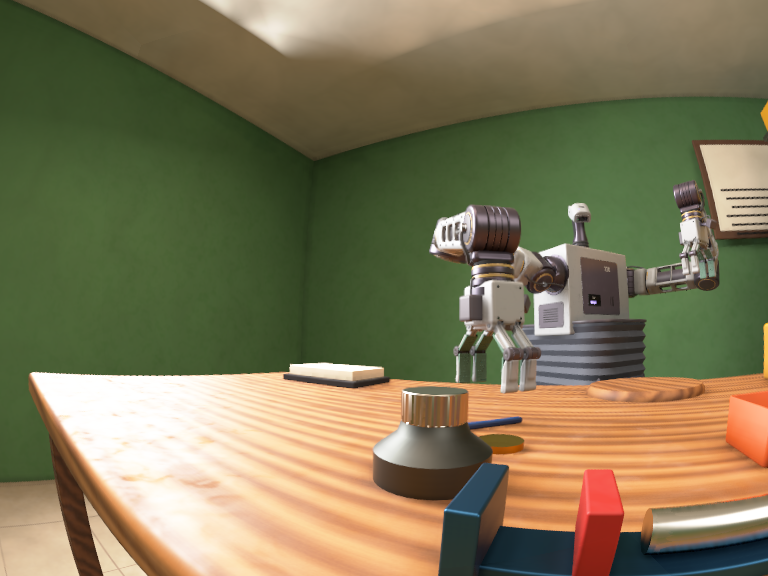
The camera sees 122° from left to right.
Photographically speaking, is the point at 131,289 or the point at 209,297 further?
the point at 209,297

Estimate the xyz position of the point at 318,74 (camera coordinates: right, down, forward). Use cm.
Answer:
(-44.7, -145.6, 213.0)

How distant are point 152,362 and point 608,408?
2302 millimetres

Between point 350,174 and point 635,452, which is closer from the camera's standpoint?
point 635,452

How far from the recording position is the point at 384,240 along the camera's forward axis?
2.870 m

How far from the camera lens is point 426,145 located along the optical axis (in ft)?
9.195

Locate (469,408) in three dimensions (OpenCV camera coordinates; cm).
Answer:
(16.2, 22.9, 64.4)

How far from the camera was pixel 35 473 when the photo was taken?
1.078 meters

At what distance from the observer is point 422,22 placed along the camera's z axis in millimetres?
1653

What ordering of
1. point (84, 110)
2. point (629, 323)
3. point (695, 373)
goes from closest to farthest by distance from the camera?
point (629, 323)
point (84, 110)
point (695, 373)

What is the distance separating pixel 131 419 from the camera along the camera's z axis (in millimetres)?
381

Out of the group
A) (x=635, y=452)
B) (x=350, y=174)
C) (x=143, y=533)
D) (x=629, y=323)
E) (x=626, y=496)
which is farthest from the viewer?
(x=350, y=174)

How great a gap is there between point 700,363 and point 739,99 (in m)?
2.069

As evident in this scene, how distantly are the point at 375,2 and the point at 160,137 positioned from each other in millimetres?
1604

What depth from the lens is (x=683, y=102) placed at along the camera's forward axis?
1773 mm

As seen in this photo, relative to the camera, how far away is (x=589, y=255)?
1.081m

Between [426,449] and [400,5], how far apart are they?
2.088 m

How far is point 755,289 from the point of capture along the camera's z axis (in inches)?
56.94

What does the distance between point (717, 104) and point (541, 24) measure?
1.622 meters

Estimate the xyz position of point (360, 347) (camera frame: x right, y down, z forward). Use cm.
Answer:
(-18.8, 47.5, 283.9)

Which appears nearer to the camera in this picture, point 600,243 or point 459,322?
point 600,243

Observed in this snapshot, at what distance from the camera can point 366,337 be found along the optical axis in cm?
282.5

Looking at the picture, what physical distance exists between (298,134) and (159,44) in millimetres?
1480
